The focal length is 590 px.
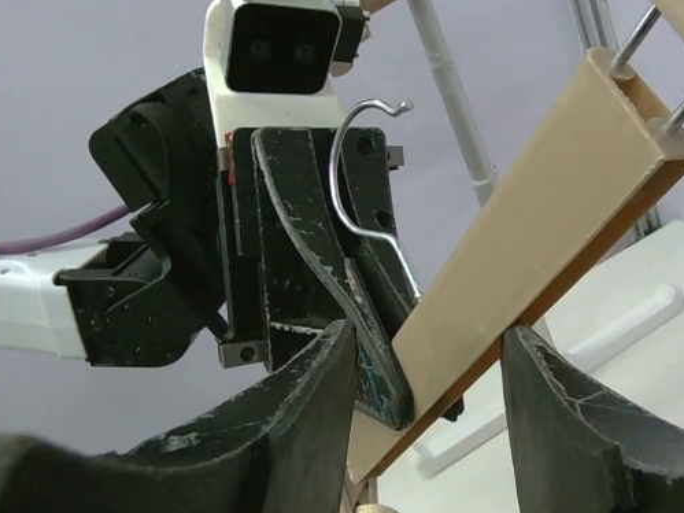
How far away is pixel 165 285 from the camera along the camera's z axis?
12.84 inches

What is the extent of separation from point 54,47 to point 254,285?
0.56 metres

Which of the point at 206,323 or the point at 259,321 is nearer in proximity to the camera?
the point at 259,321

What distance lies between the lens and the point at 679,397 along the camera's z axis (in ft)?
1.78

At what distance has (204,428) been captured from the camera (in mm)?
84

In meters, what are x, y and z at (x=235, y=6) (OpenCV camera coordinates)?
(-0.037, -0.090, 0.221)

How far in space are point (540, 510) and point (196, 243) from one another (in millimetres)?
269

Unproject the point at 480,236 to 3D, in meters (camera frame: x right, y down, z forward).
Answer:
(0.033, -0.005, 0.138)

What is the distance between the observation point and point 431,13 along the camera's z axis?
50.8 cm

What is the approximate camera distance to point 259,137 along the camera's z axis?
22.8cm

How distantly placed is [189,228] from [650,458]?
29.2 cm

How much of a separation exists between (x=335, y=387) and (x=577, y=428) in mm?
51

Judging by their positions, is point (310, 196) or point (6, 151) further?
point (6, 151)

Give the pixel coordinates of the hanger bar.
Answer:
(540, 221)

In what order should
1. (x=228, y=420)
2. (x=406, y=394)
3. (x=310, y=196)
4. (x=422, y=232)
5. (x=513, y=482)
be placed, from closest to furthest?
(x=228, y=420) → (x=406, y=394) → (x=310, y=196) → (x=513, y=482) → (x=422, y=232)

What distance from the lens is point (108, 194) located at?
2.414 ft

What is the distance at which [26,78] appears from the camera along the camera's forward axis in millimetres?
689

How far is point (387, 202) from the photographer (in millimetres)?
239
